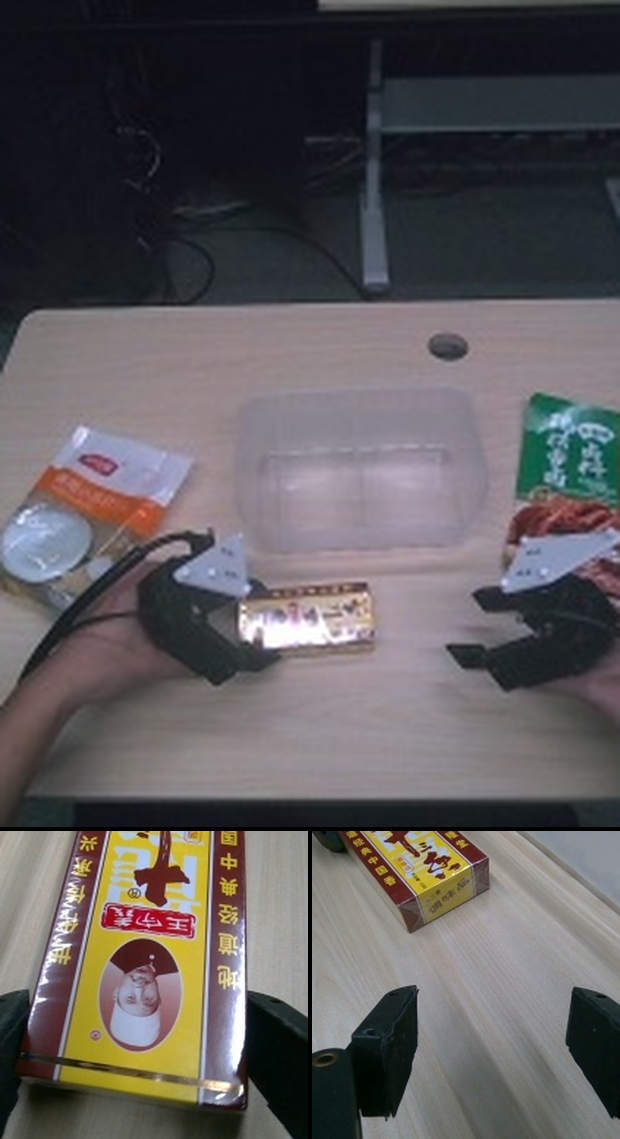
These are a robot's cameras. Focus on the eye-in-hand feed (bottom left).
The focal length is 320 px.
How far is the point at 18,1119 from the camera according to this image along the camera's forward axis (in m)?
0.093

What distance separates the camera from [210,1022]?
0.080 meters

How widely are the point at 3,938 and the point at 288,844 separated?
0.432 ft

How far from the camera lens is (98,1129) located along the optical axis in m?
0.096

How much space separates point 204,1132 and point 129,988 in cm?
5.4

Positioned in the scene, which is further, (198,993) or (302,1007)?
(302,1007)

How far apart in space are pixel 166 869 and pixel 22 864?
0.073 m

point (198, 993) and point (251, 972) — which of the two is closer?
point (198, 993)

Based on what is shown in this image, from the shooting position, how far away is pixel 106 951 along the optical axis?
84mm

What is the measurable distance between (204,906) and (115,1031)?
43 millimetres

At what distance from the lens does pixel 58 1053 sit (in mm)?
73

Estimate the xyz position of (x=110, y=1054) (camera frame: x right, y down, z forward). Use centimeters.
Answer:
(-1.0, 1.7, 7.4)

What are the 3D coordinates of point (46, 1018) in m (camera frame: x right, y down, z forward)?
(-0.027, 0.008, 0.076)

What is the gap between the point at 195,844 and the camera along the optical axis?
0.099m

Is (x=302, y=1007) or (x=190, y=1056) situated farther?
(x=302, y=1007)

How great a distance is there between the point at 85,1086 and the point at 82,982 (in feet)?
0.094

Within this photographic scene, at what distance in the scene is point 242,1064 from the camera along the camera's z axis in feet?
0.256

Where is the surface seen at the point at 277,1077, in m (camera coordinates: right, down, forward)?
(0.029, 0.022, 0.079)

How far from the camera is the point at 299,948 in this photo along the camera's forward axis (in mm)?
133

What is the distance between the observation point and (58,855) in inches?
5.34

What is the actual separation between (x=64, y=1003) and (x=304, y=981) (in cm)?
9.2
